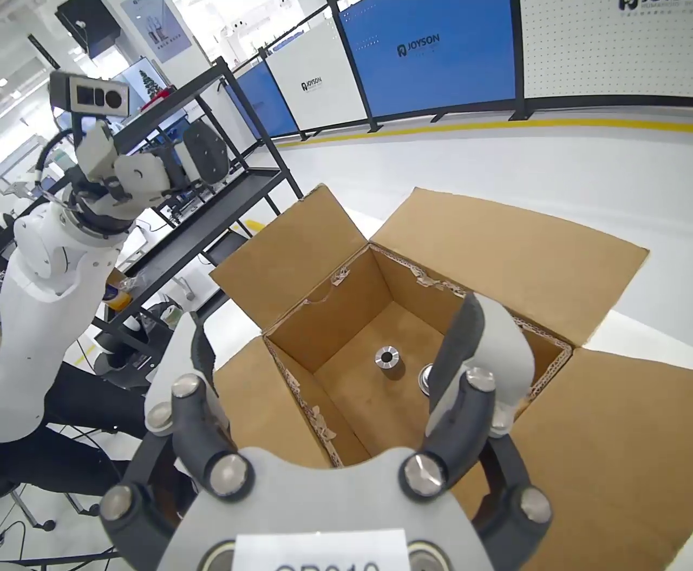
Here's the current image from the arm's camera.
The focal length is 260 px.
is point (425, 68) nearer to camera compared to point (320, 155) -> Yes
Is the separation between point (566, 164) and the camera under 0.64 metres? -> No
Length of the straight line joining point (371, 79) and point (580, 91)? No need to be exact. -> 1.7 metres
